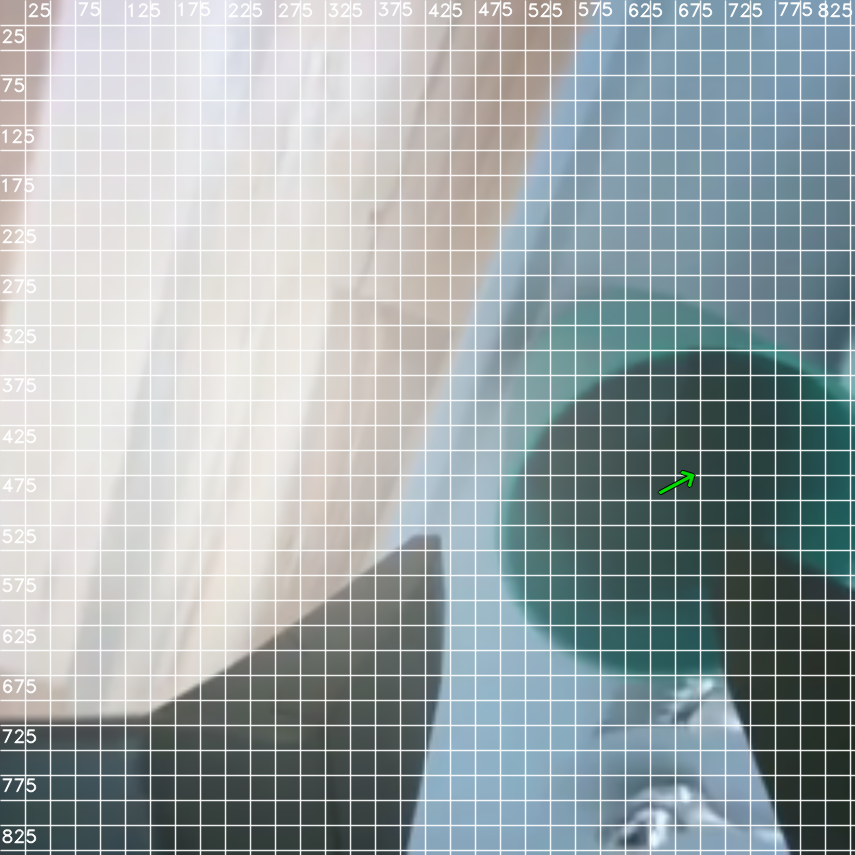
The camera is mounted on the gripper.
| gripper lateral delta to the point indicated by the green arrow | 5 centimeters to the right |
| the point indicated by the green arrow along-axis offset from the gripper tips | 12 centimeters |
